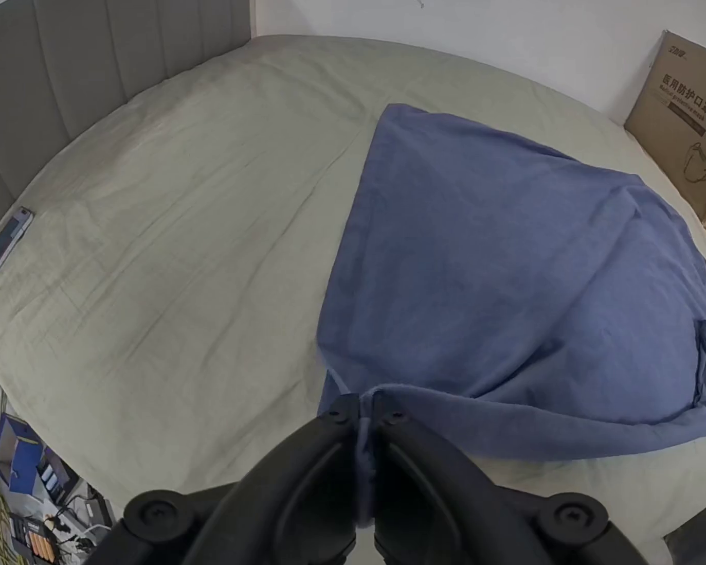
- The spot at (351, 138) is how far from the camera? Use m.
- 0.32 m
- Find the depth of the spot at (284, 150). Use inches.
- 12 in
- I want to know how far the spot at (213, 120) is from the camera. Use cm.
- 35 cm
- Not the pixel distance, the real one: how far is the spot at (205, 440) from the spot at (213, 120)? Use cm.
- 40 cm
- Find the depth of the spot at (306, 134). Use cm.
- 32 cm
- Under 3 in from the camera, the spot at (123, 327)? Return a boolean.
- false
